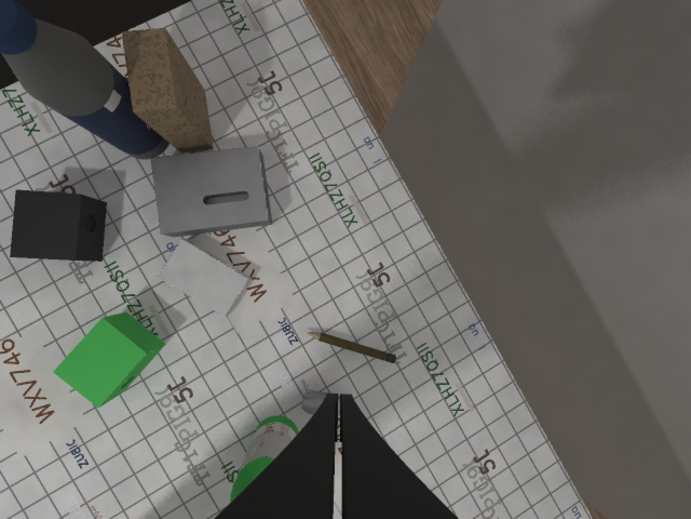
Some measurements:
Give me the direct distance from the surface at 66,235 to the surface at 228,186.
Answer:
15 centimetres
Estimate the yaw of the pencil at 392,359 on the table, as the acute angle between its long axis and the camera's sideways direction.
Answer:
18°
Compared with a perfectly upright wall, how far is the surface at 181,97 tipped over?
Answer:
0°
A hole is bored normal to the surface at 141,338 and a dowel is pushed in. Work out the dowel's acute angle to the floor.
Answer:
0°
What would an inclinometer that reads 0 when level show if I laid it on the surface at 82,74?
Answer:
66°
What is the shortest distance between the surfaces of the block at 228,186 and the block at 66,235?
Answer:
6 centimetres
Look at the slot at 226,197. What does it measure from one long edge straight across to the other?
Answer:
1 centimetre
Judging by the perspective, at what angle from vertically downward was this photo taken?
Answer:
5°
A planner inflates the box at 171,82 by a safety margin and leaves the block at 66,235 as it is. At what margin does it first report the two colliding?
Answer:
9 centimetres
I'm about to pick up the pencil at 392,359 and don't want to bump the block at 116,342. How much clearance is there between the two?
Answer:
14 centimetres
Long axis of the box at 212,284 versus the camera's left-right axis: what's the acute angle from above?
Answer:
31°
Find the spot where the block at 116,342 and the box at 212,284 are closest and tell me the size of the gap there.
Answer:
5 centimetres
